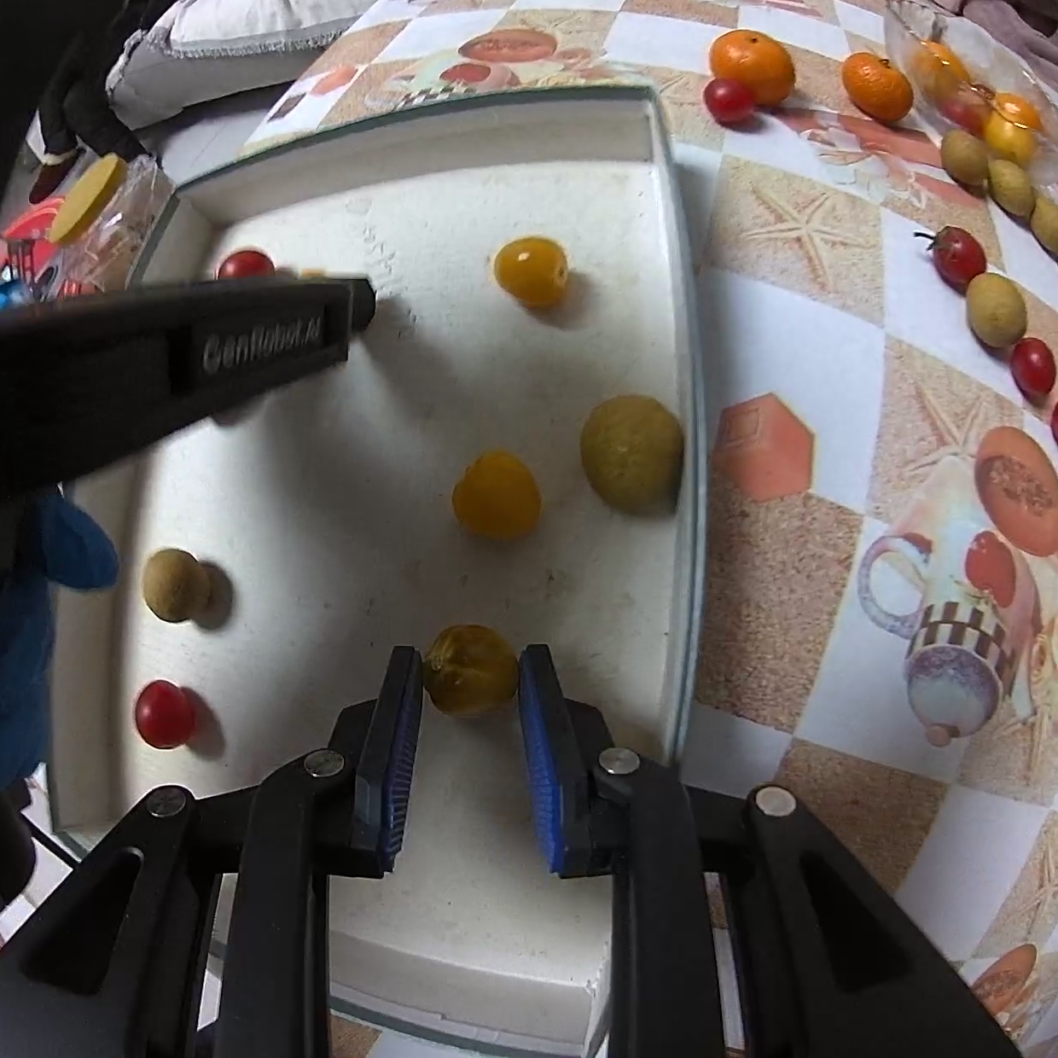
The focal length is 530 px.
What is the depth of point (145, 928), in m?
0.04
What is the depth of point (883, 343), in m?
0.12
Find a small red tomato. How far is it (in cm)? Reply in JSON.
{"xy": [165, 713], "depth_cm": 14.4}
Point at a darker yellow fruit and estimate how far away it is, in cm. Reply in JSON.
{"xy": [469, 671], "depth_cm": 11.6}
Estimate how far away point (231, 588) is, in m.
0.16
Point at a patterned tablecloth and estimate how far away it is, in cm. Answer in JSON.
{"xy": [805, 376], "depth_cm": 12.6}
